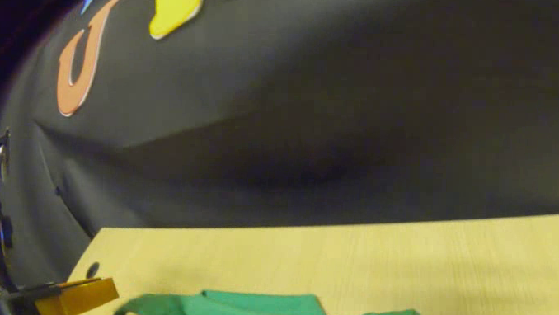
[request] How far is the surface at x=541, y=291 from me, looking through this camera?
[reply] I'd estimate 11.9 centimeters.
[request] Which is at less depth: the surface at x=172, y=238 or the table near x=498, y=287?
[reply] That would be the table near x=498, y=287.
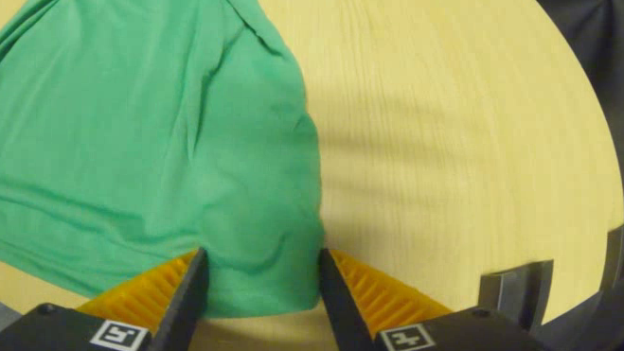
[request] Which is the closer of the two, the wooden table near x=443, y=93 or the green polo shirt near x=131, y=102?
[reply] Pretty sure it's the green polo shirt.
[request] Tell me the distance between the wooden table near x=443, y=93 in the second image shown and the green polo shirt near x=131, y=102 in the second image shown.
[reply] ~21.6 centimeters
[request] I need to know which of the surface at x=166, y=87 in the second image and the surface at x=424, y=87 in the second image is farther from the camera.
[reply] The surface at x=424, y=87 in the second image, it's more distant.
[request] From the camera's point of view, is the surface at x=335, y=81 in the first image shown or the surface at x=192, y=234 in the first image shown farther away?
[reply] The surface at x=192, y=234 in the first image shown.
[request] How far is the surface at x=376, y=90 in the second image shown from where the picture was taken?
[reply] About 19.2 centimeters from the camera.
